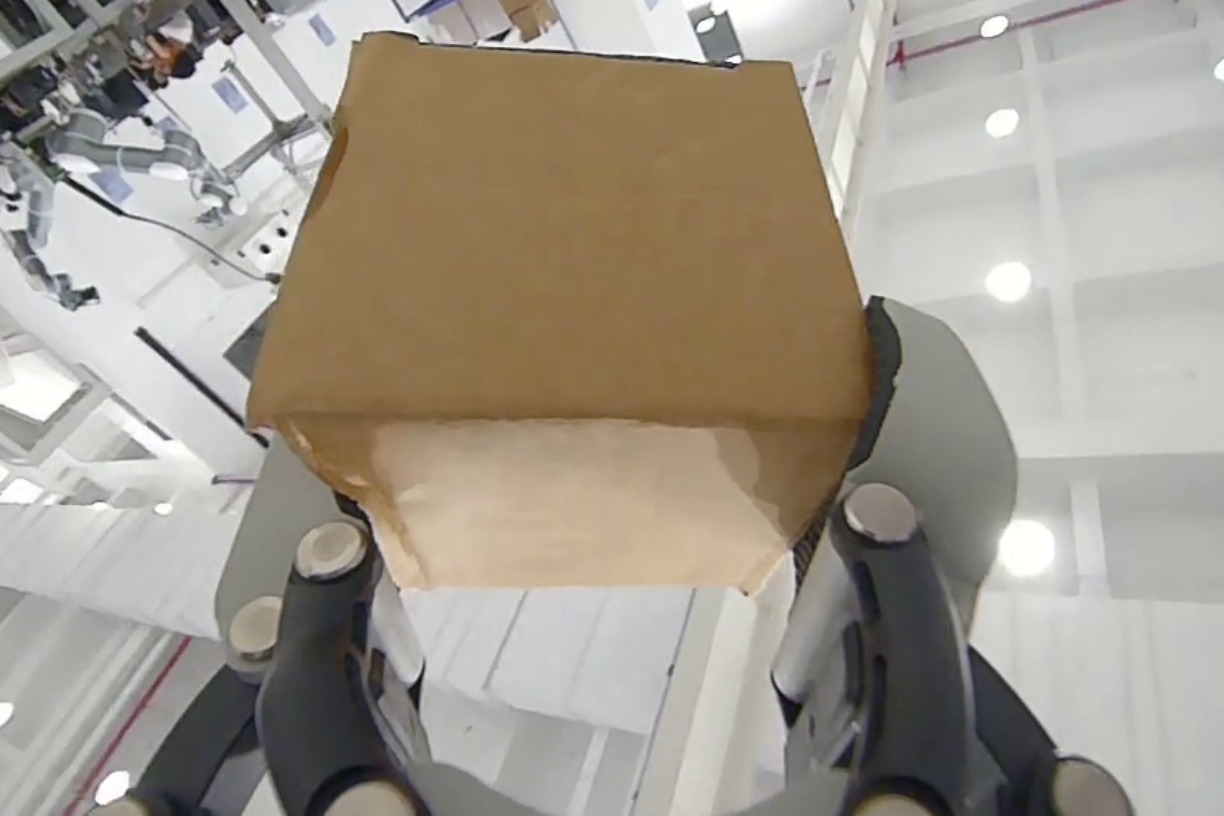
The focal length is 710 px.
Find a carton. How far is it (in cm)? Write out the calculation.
Pixel: (557, 274)
Endpoints: (274, 302), (870, 346)
Size in pixels = √((870 - 274)² + (346 - 302)²) = 598 px
True size ≈ 8.0 cm
Distance from the camera = focal length · true size / size in pixels = 710 · 8.0 / 598 = 9.5 cm
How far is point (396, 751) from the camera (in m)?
0.07
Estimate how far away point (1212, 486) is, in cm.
366.4
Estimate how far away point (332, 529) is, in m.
0.09
